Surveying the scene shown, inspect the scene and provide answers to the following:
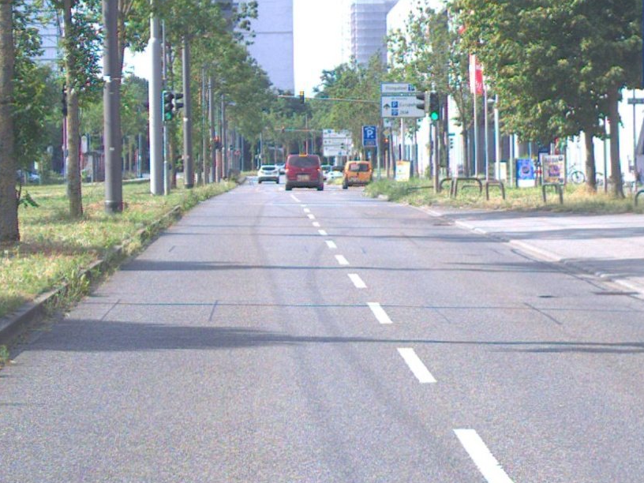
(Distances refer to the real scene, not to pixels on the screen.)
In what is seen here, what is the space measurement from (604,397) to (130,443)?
160 inches

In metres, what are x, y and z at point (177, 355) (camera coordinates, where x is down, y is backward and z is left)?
(0.83, -19.69, 1.05)

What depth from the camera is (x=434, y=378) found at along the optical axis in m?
17.9

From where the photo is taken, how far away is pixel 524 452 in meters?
13.7

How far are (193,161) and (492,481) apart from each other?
2551 inches

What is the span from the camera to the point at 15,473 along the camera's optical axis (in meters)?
12.6

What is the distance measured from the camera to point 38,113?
112ft

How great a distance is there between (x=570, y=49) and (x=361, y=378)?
154 ft

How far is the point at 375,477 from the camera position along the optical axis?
41.6 ft

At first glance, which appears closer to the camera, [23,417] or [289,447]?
[289,447]

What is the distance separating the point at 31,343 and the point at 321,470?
7761 millimetres

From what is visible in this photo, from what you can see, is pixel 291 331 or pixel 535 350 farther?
pixel 291 331

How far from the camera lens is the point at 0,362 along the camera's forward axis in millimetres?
17639

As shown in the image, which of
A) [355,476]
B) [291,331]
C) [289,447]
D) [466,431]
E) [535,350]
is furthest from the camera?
[291,331]

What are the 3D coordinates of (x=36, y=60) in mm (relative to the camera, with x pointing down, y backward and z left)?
(-2276, -34198, 3621)

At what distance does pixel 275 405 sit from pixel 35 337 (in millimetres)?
5382

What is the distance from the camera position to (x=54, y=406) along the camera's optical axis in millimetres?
15655

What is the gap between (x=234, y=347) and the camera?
20544 millimetres

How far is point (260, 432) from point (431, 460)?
1.50 metres

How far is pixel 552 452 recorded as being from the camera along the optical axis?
45.2 feet

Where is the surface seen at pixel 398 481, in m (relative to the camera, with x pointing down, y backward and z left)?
(1.09, -12.42, -0.35)

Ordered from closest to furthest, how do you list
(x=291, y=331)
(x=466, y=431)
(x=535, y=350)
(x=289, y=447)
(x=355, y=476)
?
(x=355, y=476) → (x=289, y=447) → (x=466, y=431) → (x=535, y=350) → (x=291, y=331)

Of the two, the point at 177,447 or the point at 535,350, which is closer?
the point at 177,447
